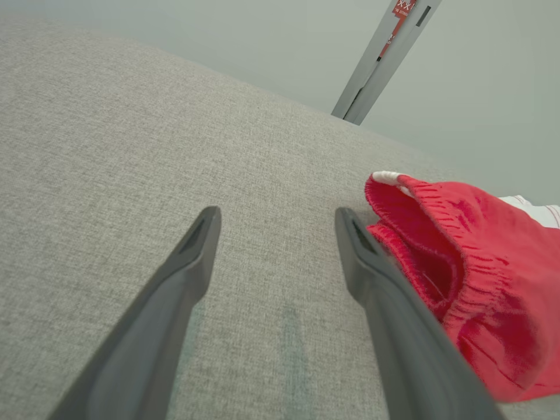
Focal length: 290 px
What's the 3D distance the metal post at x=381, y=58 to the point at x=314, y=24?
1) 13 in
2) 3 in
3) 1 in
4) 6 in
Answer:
4
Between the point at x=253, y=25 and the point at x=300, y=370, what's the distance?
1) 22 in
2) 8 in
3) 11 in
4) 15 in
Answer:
1
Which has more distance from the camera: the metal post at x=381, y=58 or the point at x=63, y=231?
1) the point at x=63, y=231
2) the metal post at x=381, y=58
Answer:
2
